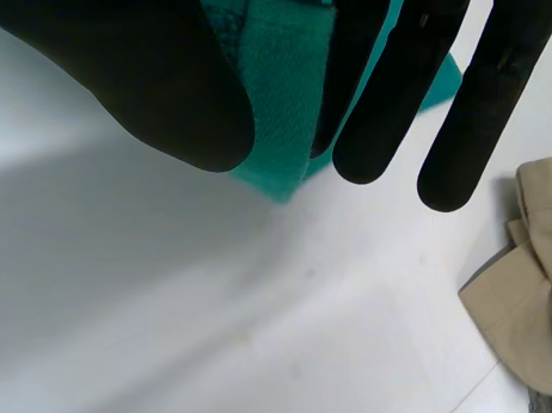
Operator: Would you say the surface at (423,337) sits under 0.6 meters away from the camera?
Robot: Yes
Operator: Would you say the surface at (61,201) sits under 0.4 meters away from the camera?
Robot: Yes
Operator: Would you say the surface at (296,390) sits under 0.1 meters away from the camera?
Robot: No
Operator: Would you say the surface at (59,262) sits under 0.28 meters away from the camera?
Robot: Yes
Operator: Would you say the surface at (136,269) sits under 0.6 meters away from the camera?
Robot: Yes
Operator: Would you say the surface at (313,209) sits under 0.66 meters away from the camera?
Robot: Yes
